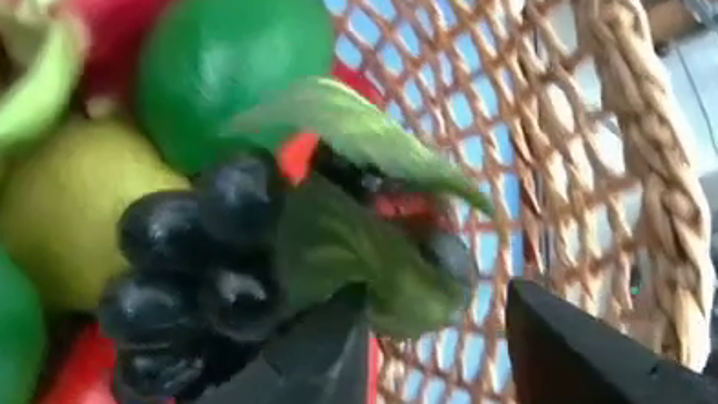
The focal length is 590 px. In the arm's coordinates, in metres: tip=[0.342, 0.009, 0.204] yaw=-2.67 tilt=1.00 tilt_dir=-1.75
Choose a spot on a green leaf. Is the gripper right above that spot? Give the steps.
Green leaf: at (348, 244)
Spot straight below the gripper: (435, 302)
Gap right in the image ≈ -0.015 m
Gap up in the image ≈ 0.010 m
Image right, in the arm's axes = (cos(yaw), sin(yaw)) = (cos(-2.67), sin(-2.67)) = (-0.891, -0.454)
Image up, in the arm's axes = (-sin(yaw), cos(yaw)) = (0.454, -0.891)
Move = gap right · image right + gap up · image up = -0.015 · (-0.891, -0.454) + 0.010 · (0.454, -0.891) = (0.018, -0.002) m
Goal = tip + move = (0.342, 0.009) + (0.018, -0.002) = (0.360, 0.007) m
Length of the move = √(0.018² + (-0.002)²) = 0.018 m
Lined up (within 0.02 m)? 0.018 < 0.02, so yes
